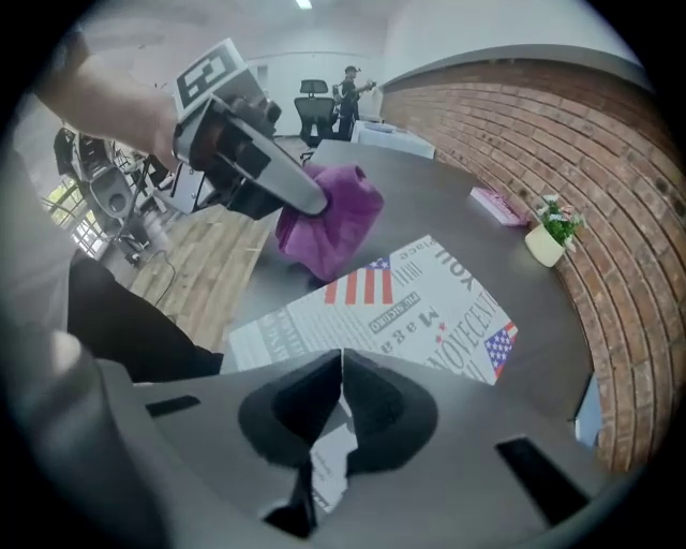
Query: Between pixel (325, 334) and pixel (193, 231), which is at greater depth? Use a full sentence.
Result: Comparing how far pixel (325, 334) and pixel (193, 231) are from the camera, the farther is pixel (193, 231).
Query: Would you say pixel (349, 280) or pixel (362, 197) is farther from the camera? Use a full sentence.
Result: Between pixel (349, 280) and pixel (362, 197), the one lying at greater depth is pixel (349, 280).
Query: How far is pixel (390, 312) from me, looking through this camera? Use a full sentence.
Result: The distance between the lens and pixel (390, 312) is 13.6cm.
